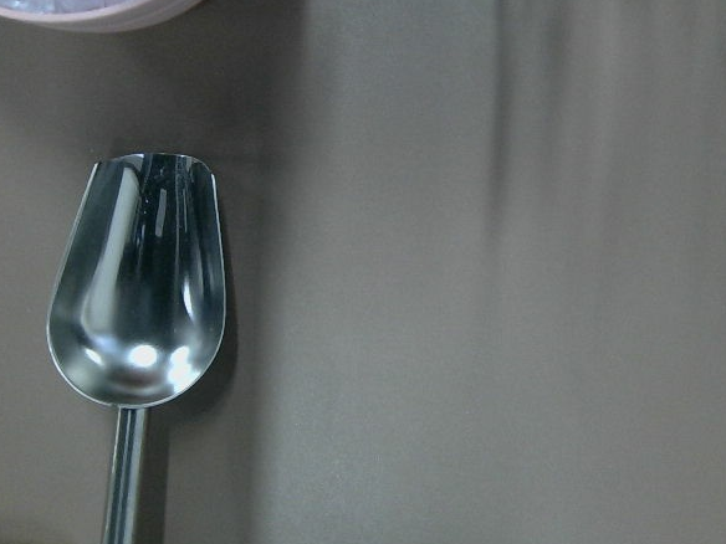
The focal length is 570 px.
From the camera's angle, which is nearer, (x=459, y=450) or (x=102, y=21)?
(x=102, y=21)

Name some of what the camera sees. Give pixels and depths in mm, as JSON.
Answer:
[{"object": "metal scoop", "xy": [139, 287], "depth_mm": 328}]

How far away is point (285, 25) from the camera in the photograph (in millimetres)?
344

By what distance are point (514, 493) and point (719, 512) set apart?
0.13 metres

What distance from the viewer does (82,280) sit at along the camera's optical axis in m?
0.32

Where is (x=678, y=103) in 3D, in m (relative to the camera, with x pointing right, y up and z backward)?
(0.190, 0.102, -0.345)

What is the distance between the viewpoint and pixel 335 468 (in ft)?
1.18

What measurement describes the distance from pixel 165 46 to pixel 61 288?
0.509ft

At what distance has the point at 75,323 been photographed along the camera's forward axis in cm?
31.9

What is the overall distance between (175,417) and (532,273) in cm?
23.7

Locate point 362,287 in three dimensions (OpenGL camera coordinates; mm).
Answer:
(0, -10, -353)

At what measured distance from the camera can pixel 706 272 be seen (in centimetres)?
35.2

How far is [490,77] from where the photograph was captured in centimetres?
34.5

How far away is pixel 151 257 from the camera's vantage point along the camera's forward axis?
1.086 feet

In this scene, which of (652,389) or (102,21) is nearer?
(102,21)

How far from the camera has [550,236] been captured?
1.150 ft

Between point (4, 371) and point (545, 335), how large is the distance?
336mm
